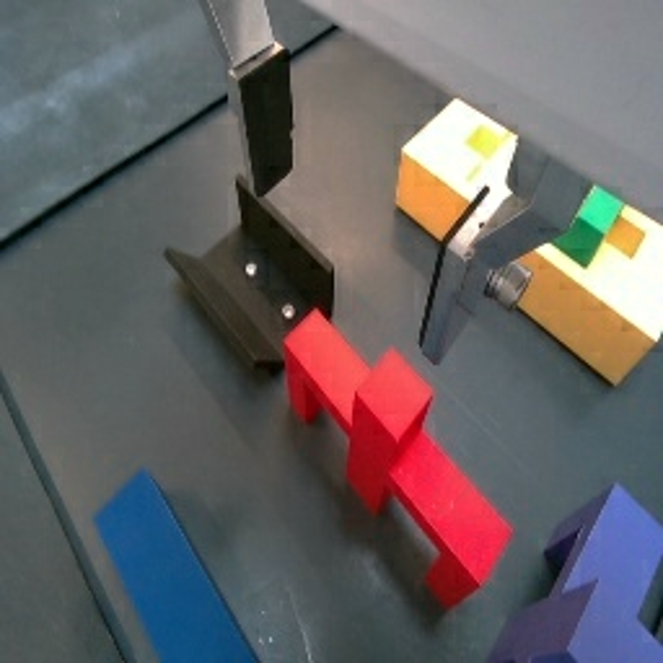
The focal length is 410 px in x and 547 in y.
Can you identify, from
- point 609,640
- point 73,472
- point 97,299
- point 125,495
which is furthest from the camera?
point 97,299

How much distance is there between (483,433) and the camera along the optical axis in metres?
0.314

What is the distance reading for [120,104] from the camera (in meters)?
0.435

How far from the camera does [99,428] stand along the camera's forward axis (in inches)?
12.34

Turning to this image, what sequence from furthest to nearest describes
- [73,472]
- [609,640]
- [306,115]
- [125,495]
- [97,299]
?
1. [306,115]
2. [97,299]
3. [73,472]
4. [125,495]
5. [609,640]

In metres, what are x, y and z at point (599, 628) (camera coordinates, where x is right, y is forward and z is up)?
(0.115, 0.168, -0.094)

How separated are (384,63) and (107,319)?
42.1 cm

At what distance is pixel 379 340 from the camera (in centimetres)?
35.0

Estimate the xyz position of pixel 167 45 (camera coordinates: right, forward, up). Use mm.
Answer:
(-179, 457, 245)

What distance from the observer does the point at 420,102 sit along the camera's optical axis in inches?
19.72

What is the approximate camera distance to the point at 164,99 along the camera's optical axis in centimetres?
45.7

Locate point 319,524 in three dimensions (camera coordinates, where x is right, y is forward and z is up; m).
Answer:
(-0.003, 0.284, -0.102)

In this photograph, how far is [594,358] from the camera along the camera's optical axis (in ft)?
1.081

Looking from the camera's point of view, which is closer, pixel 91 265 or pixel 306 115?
pixel 91 265

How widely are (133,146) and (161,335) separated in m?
0.195

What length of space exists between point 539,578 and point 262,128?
27.4 cm

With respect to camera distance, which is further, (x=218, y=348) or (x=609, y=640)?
(x=218, y=348)

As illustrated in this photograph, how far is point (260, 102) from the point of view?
0.515 feet

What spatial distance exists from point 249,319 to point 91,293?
0.153 m

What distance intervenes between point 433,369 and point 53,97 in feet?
1.389

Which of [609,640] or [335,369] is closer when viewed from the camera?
[609,640]

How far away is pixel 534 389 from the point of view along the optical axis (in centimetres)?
33.0
